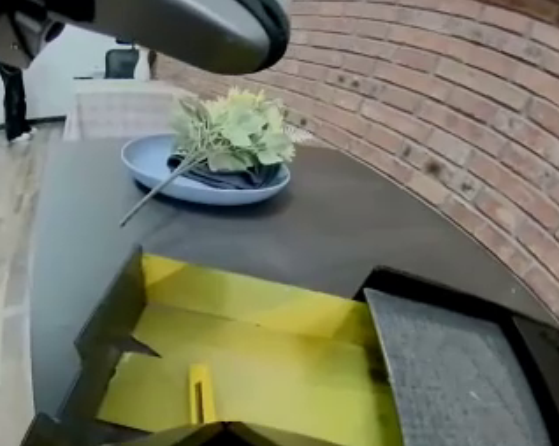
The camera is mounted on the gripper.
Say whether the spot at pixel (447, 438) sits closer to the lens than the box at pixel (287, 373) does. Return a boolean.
True
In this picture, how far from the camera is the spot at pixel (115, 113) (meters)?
1.208 meters
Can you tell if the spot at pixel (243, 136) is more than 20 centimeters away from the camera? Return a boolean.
True
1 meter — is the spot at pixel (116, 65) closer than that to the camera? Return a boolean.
False
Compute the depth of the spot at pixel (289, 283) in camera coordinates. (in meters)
0.264 meters
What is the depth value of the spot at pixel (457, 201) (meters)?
0.672 meters
